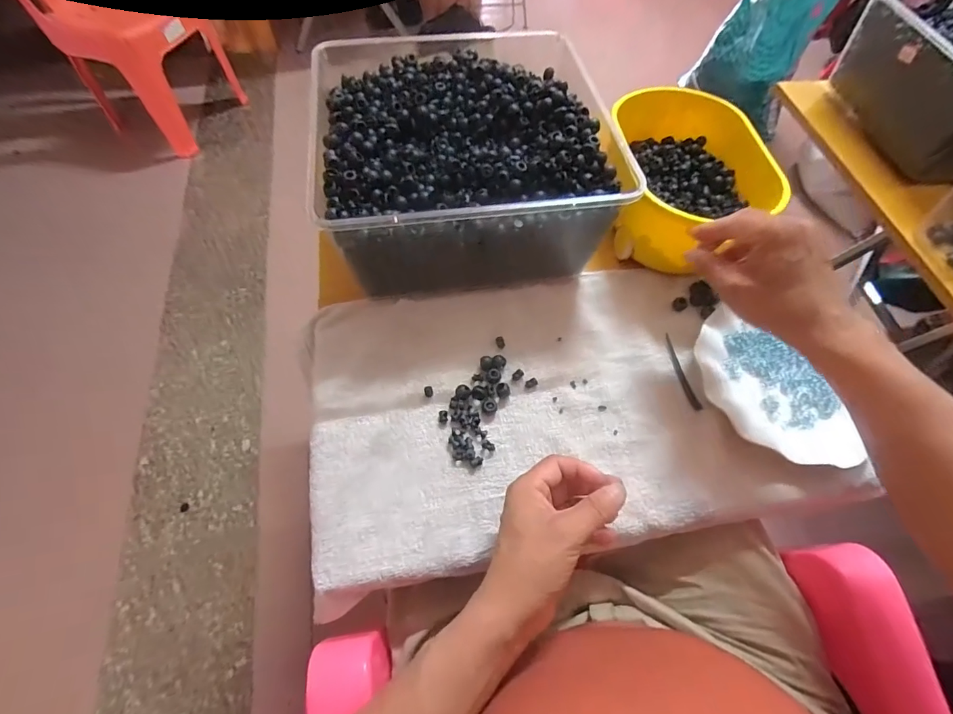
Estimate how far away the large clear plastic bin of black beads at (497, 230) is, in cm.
49.5
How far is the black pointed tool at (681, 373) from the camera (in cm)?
45.1
